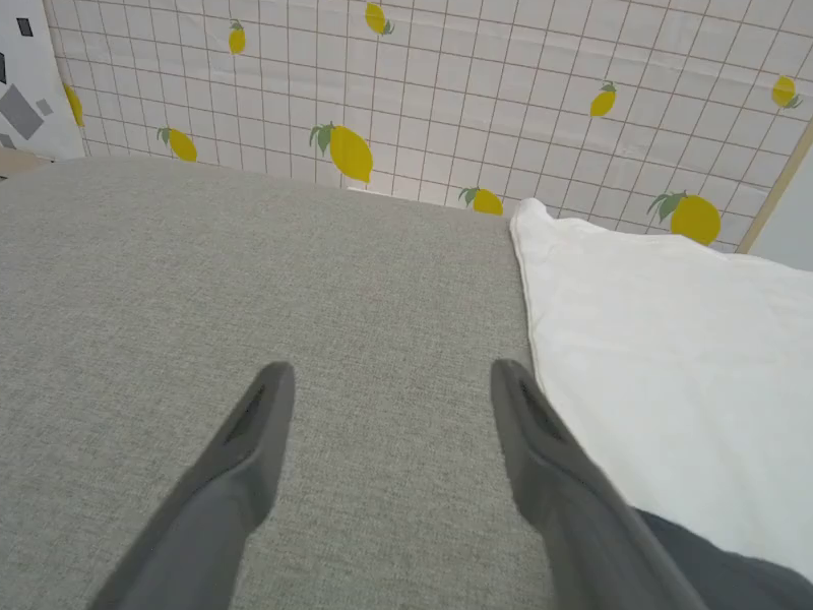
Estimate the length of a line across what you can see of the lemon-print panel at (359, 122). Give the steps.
Real size ≈ 114.6 cm
Endpoints: (85, 122), (810, 122)
Size in the image = 810 − 85 = 725 px
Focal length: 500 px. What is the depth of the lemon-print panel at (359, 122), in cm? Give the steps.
Depth = focal length × real size / size in the image = 500 × 114.6 / 725 = 79.0 cm
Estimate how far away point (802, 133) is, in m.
0.648
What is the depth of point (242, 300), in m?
0.256
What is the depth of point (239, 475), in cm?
8.1
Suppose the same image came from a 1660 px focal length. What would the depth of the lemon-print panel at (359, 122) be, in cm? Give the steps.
Depth = focal length × real size / size in the image = 1660 × 114.6 / 725 = 262.4 cm
